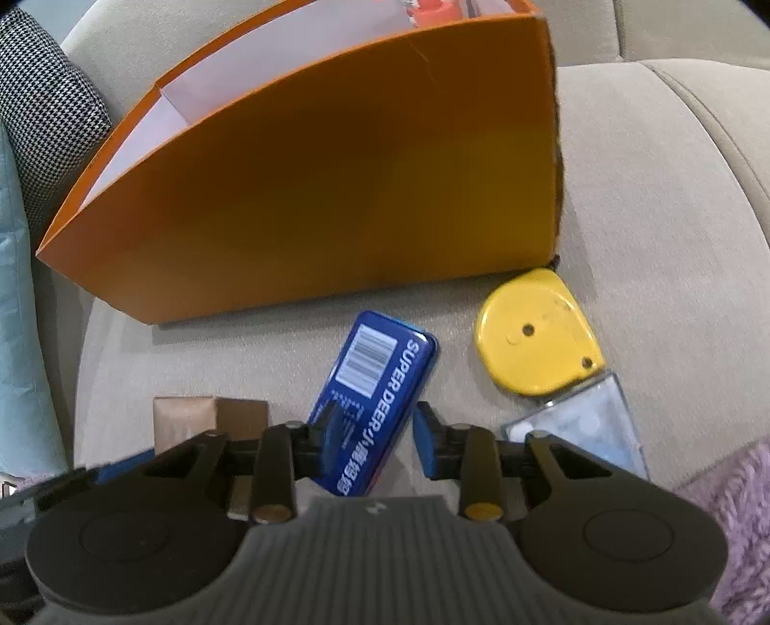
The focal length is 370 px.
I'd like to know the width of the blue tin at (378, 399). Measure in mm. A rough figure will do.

43 millimetres

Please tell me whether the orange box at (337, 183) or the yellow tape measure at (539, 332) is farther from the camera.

The yellow tape measure

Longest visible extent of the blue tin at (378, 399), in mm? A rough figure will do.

88 millimetres

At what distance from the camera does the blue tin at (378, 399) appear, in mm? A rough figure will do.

164 millimetres

